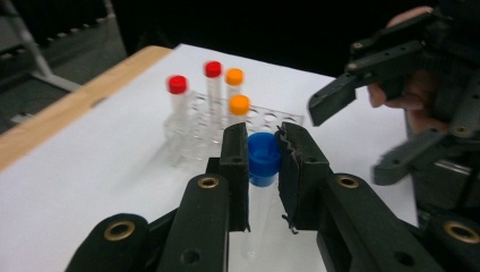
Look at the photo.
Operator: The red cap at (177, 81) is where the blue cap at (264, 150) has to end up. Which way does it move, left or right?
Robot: left
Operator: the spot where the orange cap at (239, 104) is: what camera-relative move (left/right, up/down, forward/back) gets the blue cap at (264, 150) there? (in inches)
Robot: 0.4 inches to the left, 1.4 inches up, 5.5 inches forward
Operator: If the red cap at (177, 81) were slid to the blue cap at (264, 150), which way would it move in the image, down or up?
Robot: down
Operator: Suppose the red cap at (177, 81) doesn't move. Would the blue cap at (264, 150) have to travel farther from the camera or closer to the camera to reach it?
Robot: farther
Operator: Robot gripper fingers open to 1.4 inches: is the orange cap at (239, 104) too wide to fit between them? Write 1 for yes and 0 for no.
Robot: 0
